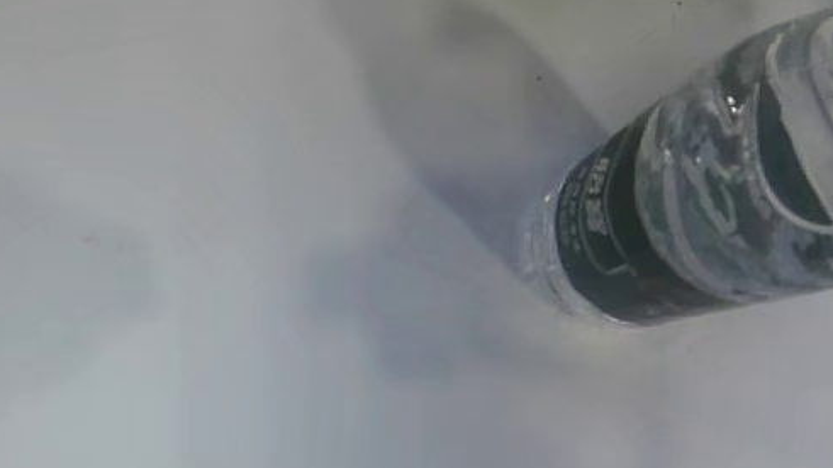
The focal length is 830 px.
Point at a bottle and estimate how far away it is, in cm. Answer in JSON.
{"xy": [771, 180], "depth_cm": 16.9}
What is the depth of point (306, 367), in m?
0.272
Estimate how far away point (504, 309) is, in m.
0.285
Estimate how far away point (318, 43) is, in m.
0.281
